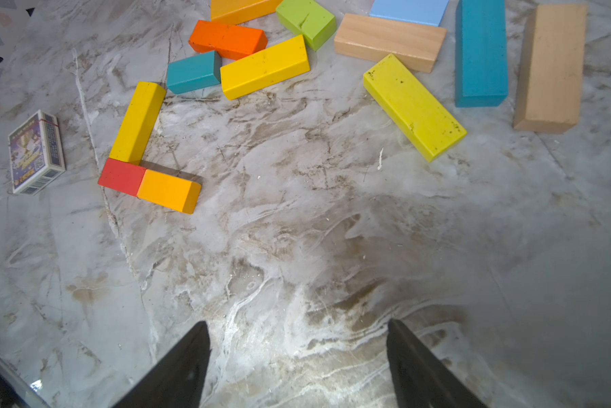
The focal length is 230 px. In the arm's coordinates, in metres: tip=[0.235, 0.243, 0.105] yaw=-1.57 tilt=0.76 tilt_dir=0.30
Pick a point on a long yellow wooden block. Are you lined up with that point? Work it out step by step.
Long yellow wooden block: at (131, 142)
Spot straight below the gripper: (332, 303)
Gap right in the picture ≈ -0.213 m
Gap up in the picture ≈ 0.148 m
Picture right, in the arm's axes = (cos(yaw), sin(yaw)) = (cos(-1.57), sin(-1.57)) = (0.001, -1.000)
Picture up, in the arm's axes = (-sin(yaw), cos(yaw)) = (1.000, 0.001)
Move = gap right × picture right + gap up × picture up = -0.213 × (0.001, -1.000) + 0.148 × (1.000, 0.001) = (0.148, 0.213) m
New position = tip + move = (0.235, 0.243) + (0.148, 0.213) = (0.383, 0.456) m
Length of the move = √(0.148² + 0.213²) = 0.259 m
Lined up (within 0.02 m)? 0.259 ≥ 0.02, so no
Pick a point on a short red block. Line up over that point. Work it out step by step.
Short red block: at (122, 176)
Spot straight below the gripper: (332, 303)
Gap right in the picture ≈ -0.216 m
Gap up in the picture ≈ 0.111 m
Picture right, in the arm's axes = (cos(yaw), sin(yaw)) = (cos(-1.57), sin(-1.57)) = (0.001, -1.000)
Picture up, in the arm's axes = (-sin(yaw), cos(yaw)) = (1.000, 0.001)
Move = gap right × picture right + gap up × picture up = -0.216 × (0.001, -1.000) + 0.111 × (1.000, 0.001) = (0.111, 0.216) m
New position = tip + move = (0.235, 0.243) + (0.111, 0.216) = (0.346, 0.459) m
Length of the move = √(0.111² + 0.216²) = 0.243 m
Lined up to begin with (within 0.02 m)? 0.243 ≥ 0.02, so no
